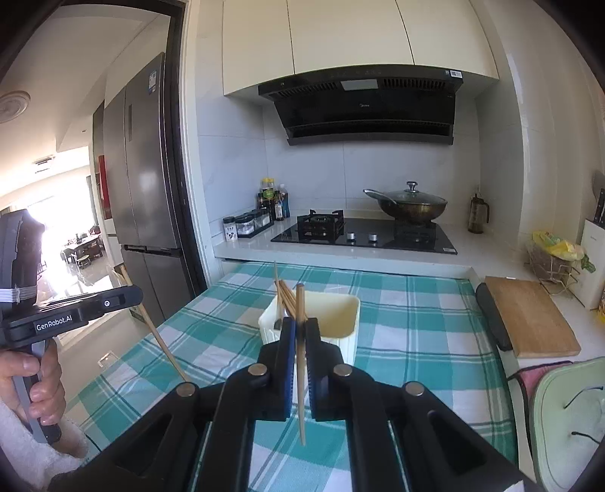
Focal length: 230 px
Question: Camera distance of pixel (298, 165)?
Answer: 128.3 centimeters

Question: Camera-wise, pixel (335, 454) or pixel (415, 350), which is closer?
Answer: pixel (335, 454)

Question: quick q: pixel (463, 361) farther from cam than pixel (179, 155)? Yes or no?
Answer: no

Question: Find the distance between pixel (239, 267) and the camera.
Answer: 89.2 centimeters

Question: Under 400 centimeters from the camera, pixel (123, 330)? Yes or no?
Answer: yes

